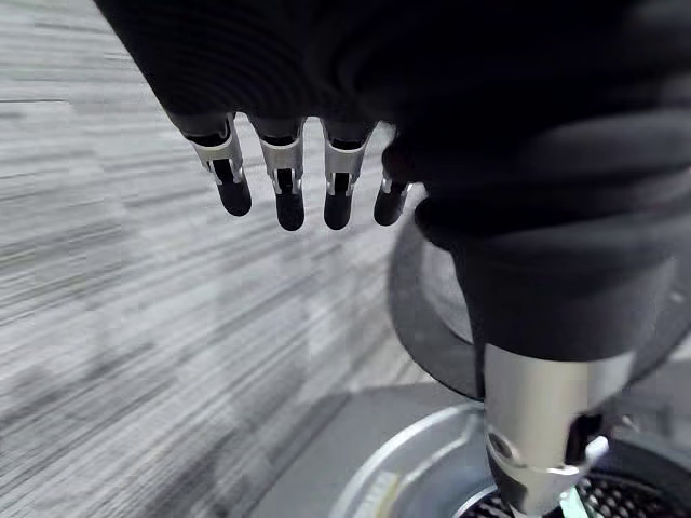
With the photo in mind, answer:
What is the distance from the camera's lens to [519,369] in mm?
93

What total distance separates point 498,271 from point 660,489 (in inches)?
15.52

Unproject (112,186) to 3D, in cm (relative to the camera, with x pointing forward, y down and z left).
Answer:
(55.0, -14.4, 40.4)

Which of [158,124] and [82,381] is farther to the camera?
[158,124]

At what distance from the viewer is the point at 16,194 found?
458mm

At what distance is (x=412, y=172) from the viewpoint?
66mm

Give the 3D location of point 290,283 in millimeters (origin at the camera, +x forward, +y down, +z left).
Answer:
(734, 27, 140)

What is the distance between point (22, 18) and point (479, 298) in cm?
86.5

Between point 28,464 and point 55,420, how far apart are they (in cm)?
5.1

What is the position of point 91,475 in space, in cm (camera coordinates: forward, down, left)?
(41.5, 26.0, 33.3)

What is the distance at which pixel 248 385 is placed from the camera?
1.941 feet

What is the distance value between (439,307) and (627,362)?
410 millimetres

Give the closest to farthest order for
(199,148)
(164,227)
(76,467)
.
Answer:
1. (199,148)
2. (76,467)
3. (164,227)

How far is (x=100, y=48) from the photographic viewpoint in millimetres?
615

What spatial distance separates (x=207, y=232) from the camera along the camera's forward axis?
0.638 m

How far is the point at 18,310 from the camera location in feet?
1.379

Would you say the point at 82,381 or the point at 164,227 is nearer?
the point at 82,381

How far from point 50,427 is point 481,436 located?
54.4cm

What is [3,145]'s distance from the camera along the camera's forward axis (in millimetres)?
465

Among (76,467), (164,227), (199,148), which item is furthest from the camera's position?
(164,227)

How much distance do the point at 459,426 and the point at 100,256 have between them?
0.584 metres

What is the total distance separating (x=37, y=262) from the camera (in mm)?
450

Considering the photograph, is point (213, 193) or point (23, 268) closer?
point (23, 268)
